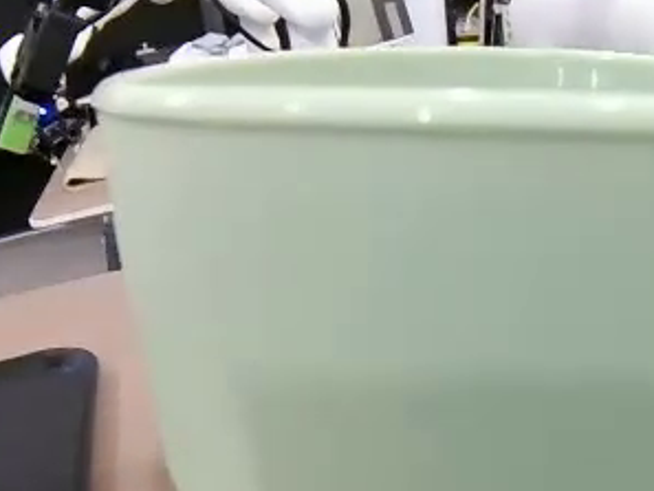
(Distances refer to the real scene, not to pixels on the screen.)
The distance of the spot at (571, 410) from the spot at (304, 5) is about 170.4 centimetres.
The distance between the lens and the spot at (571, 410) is 5.8 centimetres.
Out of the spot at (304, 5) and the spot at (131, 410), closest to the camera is the spot at (131, 410).
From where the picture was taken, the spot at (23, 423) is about 55.8 centimetres away.
